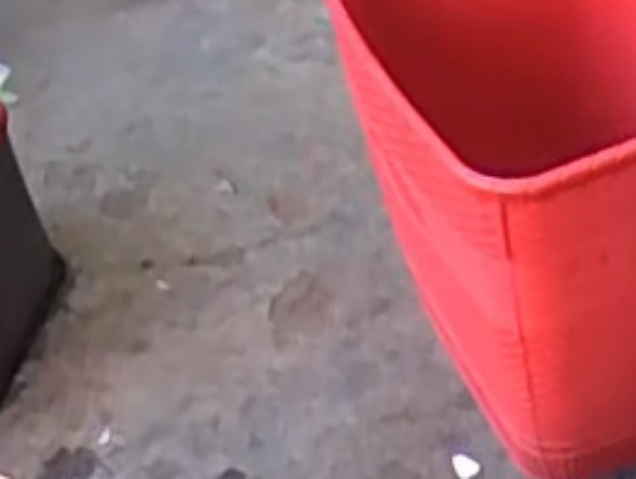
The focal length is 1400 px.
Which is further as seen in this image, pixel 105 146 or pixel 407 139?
pixel 105 146

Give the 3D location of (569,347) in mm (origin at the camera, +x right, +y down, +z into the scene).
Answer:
(167, 72, 919)

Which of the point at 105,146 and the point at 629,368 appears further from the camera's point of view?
the point at 105,146

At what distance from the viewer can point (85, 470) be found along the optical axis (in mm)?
1147

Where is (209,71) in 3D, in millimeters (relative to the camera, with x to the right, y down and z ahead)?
(-122, -190, 1591)

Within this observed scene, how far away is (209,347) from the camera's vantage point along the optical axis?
1.24 metres

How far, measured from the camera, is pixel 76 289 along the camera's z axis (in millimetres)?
1313

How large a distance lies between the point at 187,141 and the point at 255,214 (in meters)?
0.16

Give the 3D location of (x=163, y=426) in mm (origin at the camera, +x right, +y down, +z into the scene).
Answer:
(-126, 154, 1169)

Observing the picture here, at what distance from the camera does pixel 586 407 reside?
97.6 centimetres

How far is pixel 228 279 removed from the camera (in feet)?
4.23

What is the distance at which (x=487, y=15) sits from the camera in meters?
1.04

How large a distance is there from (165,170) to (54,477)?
1.296ft

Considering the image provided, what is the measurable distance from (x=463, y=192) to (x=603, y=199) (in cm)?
8.5

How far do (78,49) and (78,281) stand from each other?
1.298 feet

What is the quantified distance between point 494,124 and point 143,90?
0.61m

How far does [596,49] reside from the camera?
1.04 meters

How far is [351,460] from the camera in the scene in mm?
1113

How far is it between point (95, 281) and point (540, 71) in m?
0.50

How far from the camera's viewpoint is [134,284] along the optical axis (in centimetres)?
131.8
